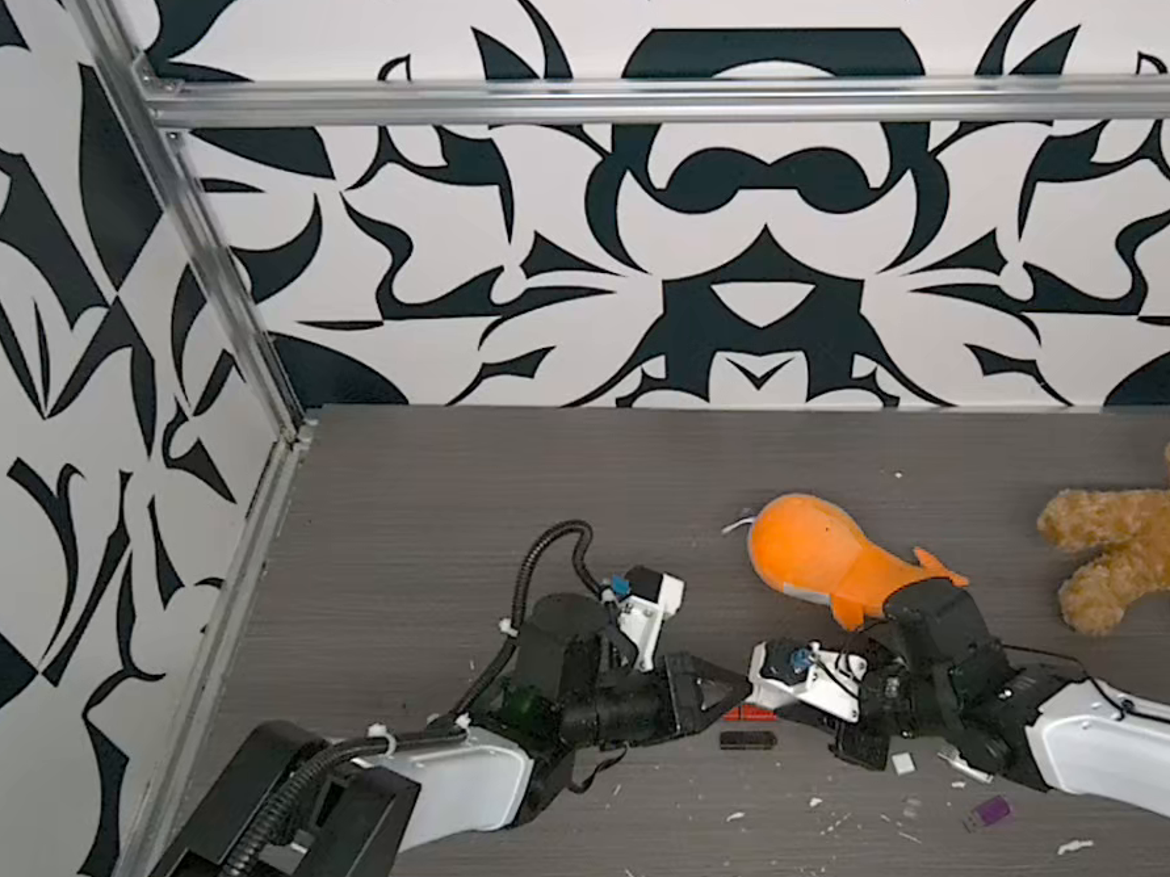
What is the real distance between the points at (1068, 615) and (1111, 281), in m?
0.401
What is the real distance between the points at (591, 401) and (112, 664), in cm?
59.3
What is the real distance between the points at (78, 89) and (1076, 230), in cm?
97.6
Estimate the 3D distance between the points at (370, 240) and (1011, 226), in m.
0.694
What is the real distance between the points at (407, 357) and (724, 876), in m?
0.712
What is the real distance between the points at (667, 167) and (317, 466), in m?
0.557
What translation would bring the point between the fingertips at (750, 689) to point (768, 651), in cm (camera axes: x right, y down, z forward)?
1.1, -4.7, -10.4
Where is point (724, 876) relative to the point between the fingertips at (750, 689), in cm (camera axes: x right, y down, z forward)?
-2.3, 16.5, 0.3
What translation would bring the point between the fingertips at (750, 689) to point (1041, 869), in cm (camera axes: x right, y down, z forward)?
25.7, 16.0, 0.5
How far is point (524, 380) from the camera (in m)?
1.226
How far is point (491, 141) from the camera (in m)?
0.987
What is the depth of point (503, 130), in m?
0.985
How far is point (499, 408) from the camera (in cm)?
124.0
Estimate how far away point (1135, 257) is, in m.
1.105
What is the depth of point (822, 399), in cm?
125.8
